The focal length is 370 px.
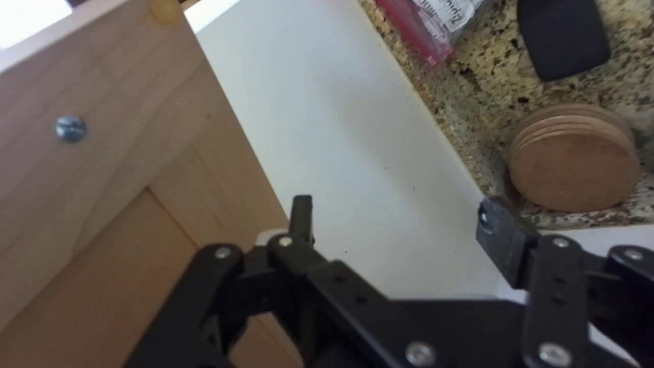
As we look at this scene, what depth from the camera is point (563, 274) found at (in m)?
0.097

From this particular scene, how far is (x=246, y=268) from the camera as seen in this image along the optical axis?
11.4 centimetres

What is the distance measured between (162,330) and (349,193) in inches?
15.20

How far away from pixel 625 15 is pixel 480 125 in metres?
0.252

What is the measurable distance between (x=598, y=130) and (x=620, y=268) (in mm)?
543

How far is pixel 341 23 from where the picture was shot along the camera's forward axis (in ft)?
1.666

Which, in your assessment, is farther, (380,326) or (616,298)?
(616,298)

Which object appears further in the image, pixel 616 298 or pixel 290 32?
pixel 290 32

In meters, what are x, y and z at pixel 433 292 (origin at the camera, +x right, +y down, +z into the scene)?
(0.150, 0.156, 0.544)

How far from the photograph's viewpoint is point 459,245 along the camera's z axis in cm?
61.6

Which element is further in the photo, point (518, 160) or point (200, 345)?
point (518, 160)

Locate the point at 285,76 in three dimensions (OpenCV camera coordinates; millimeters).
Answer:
(-49, -123, 426)

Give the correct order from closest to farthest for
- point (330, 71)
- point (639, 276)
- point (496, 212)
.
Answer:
point (639, 276) → point (496, 212) → point (330, 71)

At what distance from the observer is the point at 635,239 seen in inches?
23.07

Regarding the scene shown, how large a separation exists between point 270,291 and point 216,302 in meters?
0.025

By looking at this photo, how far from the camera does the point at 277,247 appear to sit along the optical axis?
116 millimetres

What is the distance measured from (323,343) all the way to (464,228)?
583 mm

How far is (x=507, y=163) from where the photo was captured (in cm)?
73.8

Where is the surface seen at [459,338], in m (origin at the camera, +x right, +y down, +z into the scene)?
(0.029, 0.034, 0.083)

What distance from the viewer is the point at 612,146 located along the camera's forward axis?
0.551 meters

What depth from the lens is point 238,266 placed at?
110 mm

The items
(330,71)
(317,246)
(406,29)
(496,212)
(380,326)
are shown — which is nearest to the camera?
(380,326)

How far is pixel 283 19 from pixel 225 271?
15.69 inches
